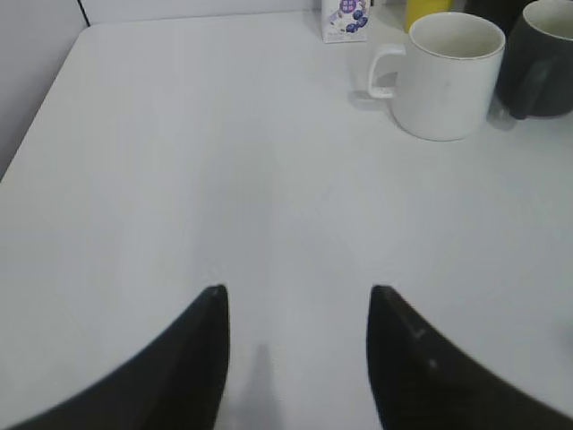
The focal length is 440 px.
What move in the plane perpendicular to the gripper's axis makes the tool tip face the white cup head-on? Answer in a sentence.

The gripper is lined up with the white cup once it moves 13.2 cm to the right and 2.1 cm up.

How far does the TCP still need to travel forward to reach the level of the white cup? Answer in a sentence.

The remaining forward travel before the fingers are even with the white cup is 29.4 cm.

